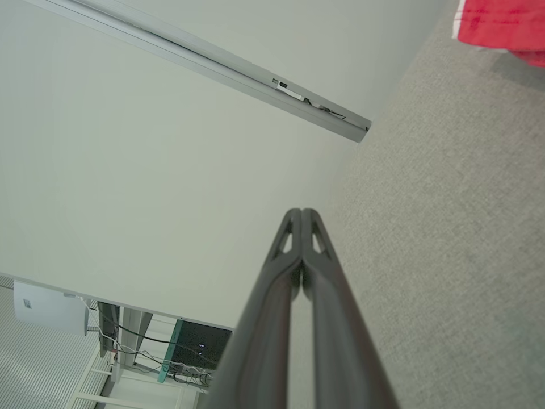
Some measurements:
Query: how far away is the spot at pixel (331, 80) from the camera in this shot
Give it in centimeters. Leave out the unit.
Result: 61
Query: Is the distance from the camera to the spot at pixel (185, 106) smaller than the distance from the camera to the spot at pixel (196, 276)? Reply YES or NO.
Result: YES
Query: Need depth of the spot at pixel (74, 247) from the camera. Give it in centimeters. Leave out the unit.
Result: 103
Query: From the camera's point of view, is the spot at pixel (259, 199) or the spot at pixel (59, 247) farther away?
Result: spot at pixel (59, 247)
Query: Tell me how far into the scene the spot at pixel (281, 70) sits, measured from the camera. Give it in centimeters. Leave out the unit.
Result: 61
Query: Calculate the distance from the spot at pixel (74, 247) to the spot at pixel (259, 199). Give it in centimeters. Leave out the unit.
Result: 70
Query: In the actual world, the spot at pixel (59, 247) is how far from the spot at pixel (281, 70), in centimeters? Leave out the unit.
Result: 98
